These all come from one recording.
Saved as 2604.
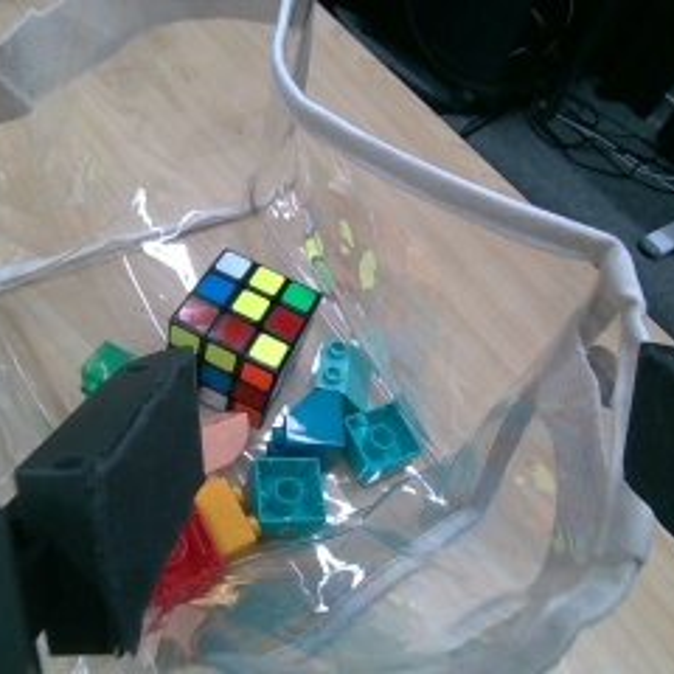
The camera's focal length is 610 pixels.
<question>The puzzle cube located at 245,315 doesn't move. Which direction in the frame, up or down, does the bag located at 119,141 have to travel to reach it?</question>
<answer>Down</answer>
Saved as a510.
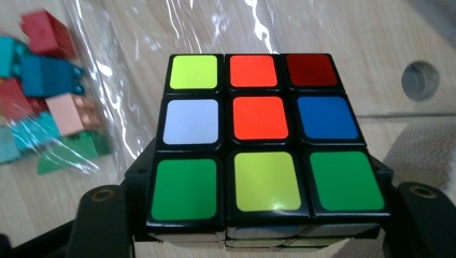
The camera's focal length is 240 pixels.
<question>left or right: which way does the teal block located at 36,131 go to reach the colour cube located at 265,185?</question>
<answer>Right</answer>
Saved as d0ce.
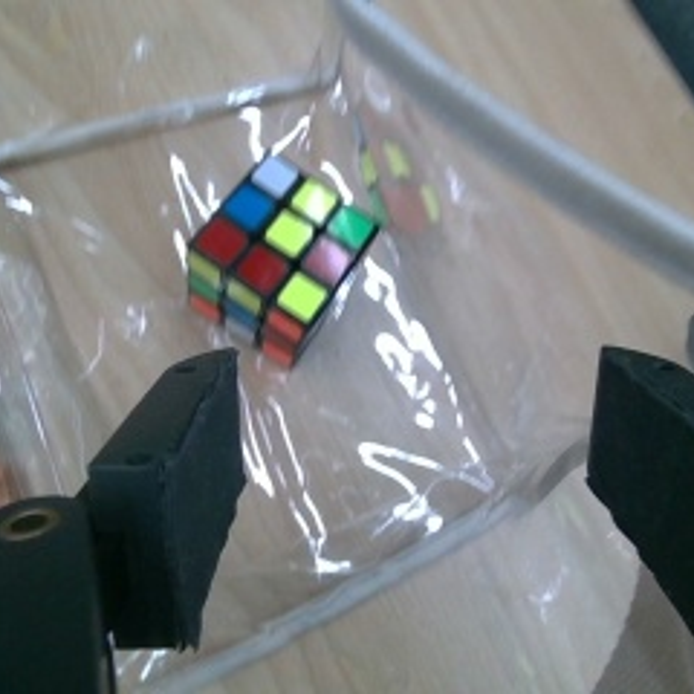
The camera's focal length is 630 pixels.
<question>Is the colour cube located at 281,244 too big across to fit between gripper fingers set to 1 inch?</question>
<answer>Yes</answer>
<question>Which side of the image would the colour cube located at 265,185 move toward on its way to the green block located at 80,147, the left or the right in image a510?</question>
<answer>Left</answer>
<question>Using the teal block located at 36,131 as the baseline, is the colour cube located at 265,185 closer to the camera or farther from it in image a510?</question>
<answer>Closer</answer>
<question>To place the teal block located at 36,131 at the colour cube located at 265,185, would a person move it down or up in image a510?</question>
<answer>Down</answer>
